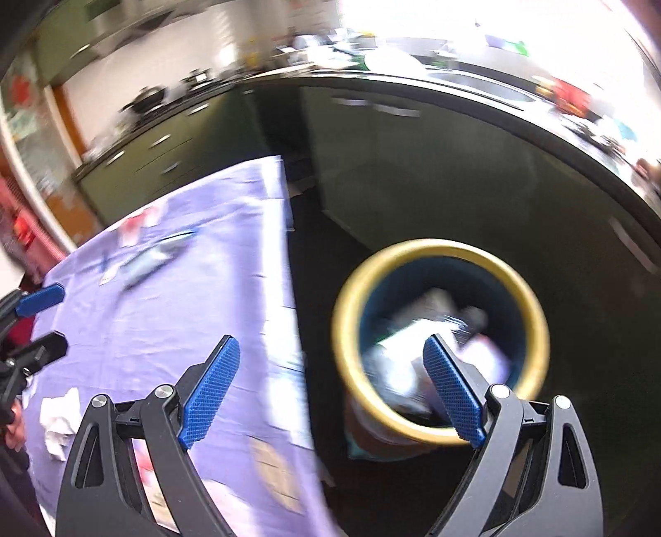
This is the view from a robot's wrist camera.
Tell me which of the surface at column 283, row 155 and the surface at column 310, row 141 sits nearer to the lens. Answer: The surface at column 310, row 141.
Find the real distance, not the image one, between the surface at column 154, row 106 and the surface at column 338, row 154. No need to be exact. Say it as you would aloud. Answer: One hundred fifty-two centimetres.
Estimate the extra distance from the camera to the surface at column 338, row 154 compared with the surface at column 488, row 230. No need to be exact. Say it as you would aloud. Answer: Thirty-seven centimetres.
Answer this for the image: the surface at column 154, row 106 closer to the camera than the surface at column 452, row 160? Answer: No.
What's the camera depth reading for the surface at column 357, row 194? No need to be exact. Say it as you would aloud. Answer: Ninety-five centimetres.
How far is the surface at column 310, row 141 located from the surface at column 357, row 194? No need to be exact. Say it as you would aloud. Answer: Thirty-three centimetres.
